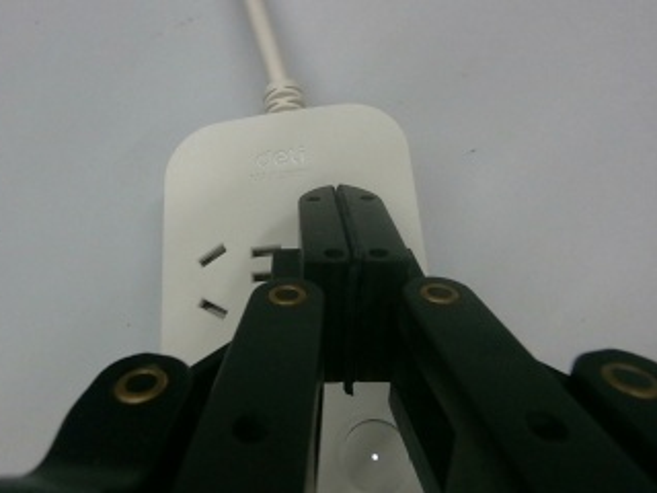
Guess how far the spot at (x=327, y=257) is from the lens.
0.081 metres or so.

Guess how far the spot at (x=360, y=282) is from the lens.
0.081 metres or so.

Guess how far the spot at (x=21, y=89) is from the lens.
0.182 metres or so.

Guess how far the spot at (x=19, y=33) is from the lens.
0.191 metres or so.

